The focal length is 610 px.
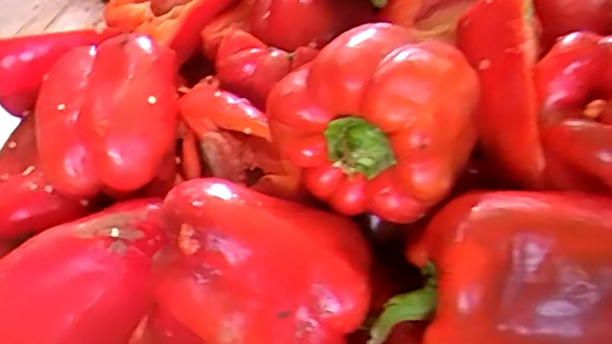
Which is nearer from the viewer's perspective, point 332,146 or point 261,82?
point 332,146

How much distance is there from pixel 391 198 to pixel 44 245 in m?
0.18

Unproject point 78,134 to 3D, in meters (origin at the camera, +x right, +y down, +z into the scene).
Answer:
(-0.134, -0.022, 0.361)

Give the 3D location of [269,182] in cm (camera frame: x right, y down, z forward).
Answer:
(-2.1, 0.6, 35.0)

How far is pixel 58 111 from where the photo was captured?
380 mm

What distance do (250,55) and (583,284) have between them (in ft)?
0.78

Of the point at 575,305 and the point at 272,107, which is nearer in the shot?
the point at 575,305

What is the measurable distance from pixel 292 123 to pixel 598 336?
172mm

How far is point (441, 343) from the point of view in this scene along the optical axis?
11.15 inches

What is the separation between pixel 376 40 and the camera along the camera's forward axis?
0.29 m

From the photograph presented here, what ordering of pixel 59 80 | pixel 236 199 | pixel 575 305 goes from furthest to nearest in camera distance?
pixel 59 80 → pixel 236 199 → pixel 575 305

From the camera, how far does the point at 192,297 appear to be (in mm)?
294

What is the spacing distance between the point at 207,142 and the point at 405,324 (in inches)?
6.75

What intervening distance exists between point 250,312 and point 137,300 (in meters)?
0.08

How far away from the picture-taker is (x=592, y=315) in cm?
27.1

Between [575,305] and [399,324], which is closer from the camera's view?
[575,305]

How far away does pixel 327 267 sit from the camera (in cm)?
28.9

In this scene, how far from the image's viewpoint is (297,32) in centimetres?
42.4

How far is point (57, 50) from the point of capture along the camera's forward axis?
408 mm

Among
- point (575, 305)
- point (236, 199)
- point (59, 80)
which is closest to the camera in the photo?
point (575, 305)

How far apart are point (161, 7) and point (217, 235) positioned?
267 millimetres

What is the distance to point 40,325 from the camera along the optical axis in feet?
1.01

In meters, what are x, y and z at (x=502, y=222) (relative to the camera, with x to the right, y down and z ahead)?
(0.090, 0.023, 0.282)
